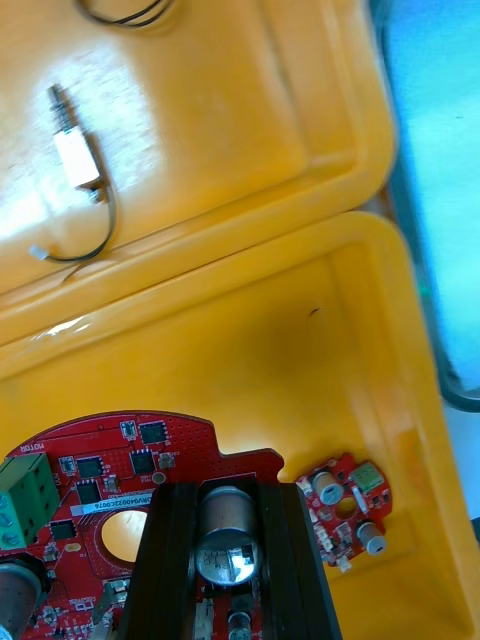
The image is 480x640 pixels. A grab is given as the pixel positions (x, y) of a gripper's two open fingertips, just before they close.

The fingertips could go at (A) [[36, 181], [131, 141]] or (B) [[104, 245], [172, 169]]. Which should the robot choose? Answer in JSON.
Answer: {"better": "A", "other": "misses"}

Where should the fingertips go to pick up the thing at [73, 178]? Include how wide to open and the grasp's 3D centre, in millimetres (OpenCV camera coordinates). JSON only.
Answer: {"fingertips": [[46, 155], [110, 135]], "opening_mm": 38, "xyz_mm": [-84, -91, 216]}

